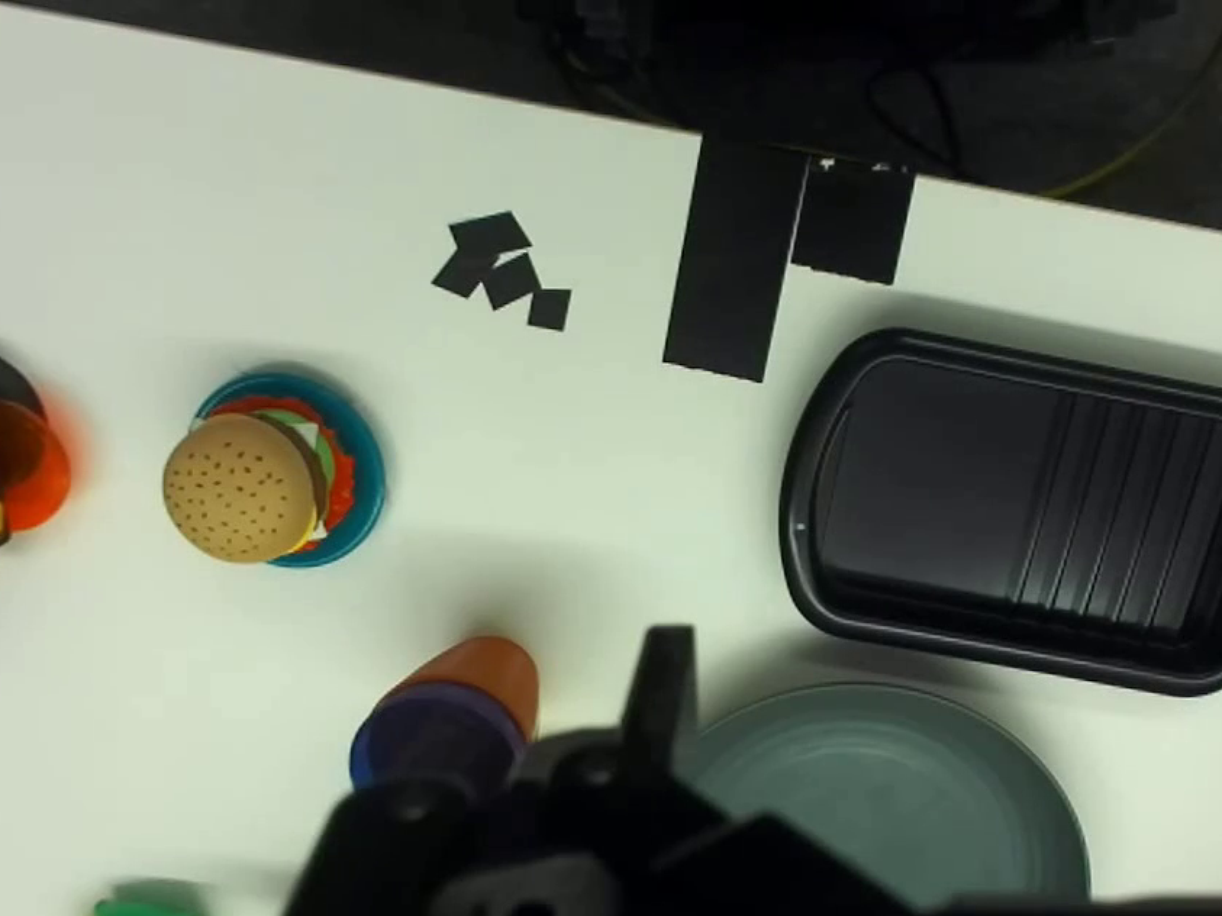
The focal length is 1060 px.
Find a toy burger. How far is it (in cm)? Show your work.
Location: (274, 476)
Edge pixels: (268, 562), (281, 372)
Size in the image = √((281 - 268)² + (562 - 372)²) = 190 px
True size ≈ 9.3 cm
Depth = focal length × true size / size in the image = 1060 × 9.3 / 190 = 51.9 cm
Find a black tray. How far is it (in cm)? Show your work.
Location: (1053, 509)
Edge pixels: (1020, 667), (1078, 362)
Size in the image = √((1078 - 1020)² + (667 - 362)²) = 310 px
True size ≈ 15.2 cm
Depth = focal length × true size / size in the image = 1060 × 15.2 / 310 = 52.0 cm
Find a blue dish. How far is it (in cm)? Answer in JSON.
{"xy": [280, 386], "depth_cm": 51.0}
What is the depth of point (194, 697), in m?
0.57
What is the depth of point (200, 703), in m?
0.57
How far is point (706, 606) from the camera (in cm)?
55.1
